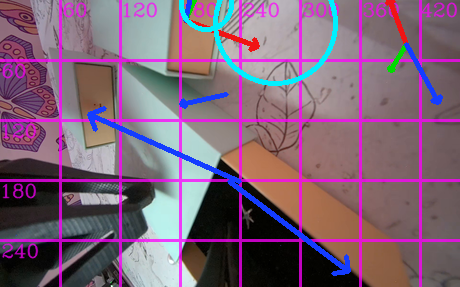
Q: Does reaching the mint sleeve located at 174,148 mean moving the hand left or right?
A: left
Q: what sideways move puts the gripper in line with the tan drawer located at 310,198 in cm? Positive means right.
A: 3.5
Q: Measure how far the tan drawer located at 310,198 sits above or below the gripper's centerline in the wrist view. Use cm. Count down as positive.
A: -3.8
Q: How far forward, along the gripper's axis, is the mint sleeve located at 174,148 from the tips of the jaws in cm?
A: 1.2
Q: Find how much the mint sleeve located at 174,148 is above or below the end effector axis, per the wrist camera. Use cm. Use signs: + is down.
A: -4.6
